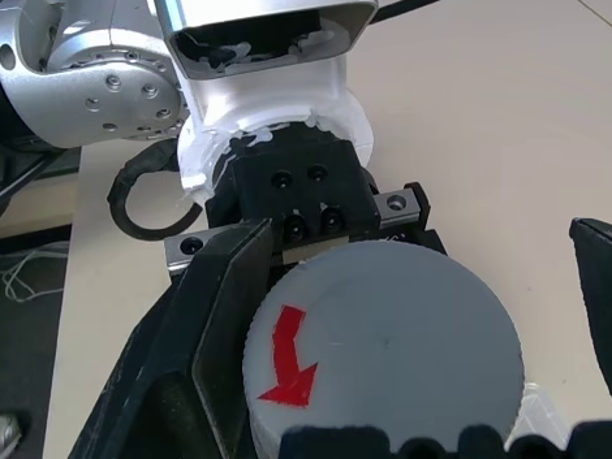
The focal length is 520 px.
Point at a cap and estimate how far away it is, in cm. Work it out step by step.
Position in the image: (384, 351)
Edge pixels: (244, 381), (513, 324)
Size in the image = √((513 - 244)² + (381 - 324)²) = 275 px
Physical size ≈ 5.1 cm
Distance from the camera = focal length · physical size / size in the image = 520 · 5.1 / 275 = 9.6 cm
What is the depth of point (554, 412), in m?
0.292
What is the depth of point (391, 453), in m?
0.062
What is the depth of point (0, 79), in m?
0.197
